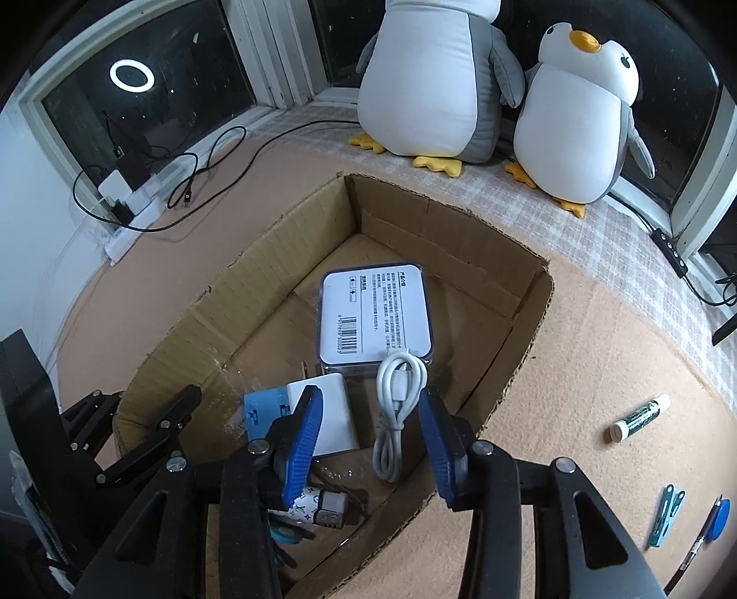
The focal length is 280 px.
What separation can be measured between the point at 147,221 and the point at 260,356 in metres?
0.347

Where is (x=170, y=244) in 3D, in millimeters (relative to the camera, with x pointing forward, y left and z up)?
(296, 263, 98)

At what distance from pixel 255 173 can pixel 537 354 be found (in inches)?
15.57

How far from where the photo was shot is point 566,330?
18.5 cm

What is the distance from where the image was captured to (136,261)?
300mm

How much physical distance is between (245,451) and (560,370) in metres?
0.203

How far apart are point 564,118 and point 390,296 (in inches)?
9.49

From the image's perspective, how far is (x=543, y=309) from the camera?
0.125 meters

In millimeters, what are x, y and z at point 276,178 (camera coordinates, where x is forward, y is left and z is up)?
(318, 121, 181)

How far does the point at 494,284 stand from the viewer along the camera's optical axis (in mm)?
181

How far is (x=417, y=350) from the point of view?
0.523 ft

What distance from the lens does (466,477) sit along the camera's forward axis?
6.7cm

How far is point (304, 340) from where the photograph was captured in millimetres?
205

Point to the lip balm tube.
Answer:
(639,418)

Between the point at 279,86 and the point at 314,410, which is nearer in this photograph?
the point at 314,410

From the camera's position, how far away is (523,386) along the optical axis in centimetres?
17.3

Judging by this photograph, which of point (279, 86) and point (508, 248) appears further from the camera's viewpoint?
point (279, 86)

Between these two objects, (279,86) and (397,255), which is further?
(279,86)

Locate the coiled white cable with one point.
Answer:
[396,406]

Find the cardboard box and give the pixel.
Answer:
(530, 318)
